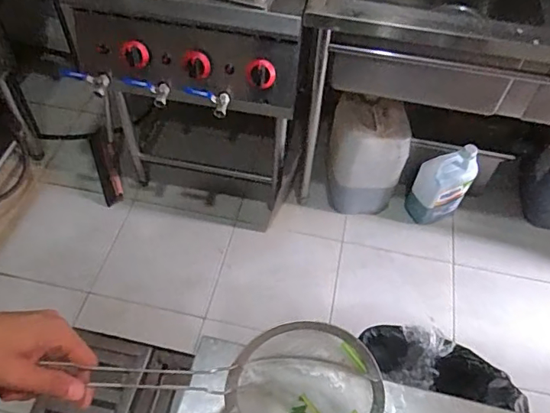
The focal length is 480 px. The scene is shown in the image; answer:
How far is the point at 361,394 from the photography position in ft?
1.843

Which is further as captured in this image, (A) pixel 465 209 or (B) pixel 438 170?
(A) pixel 465 209

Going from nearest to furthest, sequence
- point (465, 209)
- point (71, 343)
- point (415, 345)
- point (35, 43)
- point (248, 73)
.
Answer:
1. point (71, 343)
2. point (415, 345)
3. point (248, 73)
4. point (465, 209)
5. point (35, 43)

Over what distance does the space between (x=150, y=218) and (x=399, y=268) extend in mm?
916

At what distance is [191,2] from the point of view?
1.130m

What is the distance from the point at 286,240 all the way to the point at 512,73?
91.3 cm

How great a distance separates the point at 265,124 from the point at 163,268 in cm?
74.5

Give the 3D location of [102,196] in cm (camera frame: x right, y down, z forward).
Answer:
(-65.0, -3.6, 182.6)

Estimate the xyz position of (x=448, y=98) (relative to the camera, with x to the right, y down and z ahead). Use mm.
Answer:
(479, -299, 1338)

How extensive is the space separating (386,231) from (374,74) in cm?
63.2

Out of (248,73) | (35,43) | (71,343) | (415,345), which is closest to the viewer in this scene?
(71,343)

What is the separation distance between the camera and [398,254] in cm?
169.7

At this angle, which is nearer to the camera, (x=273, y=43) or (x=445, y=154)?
(x=273, y=43)

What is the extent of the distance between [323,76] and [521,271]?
0.961m

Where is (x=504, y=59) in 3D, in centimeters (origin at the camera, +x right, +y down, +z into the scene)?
(54.8, -35.1, 115.5)

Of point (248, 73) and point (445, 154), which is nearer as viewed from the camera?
point (248, 73)

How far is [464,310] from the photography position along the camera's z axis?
1.600 metres

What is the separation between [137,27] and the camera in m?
1.195

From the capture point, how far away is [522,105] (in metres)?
1.302

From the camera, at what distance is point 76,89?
2.047 meters

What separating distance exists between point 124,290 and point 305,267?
0.631 meters

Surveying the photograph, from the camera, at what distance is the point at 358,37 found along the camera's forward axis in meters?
1.183

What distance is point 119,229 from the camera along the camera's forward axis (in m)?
1.759
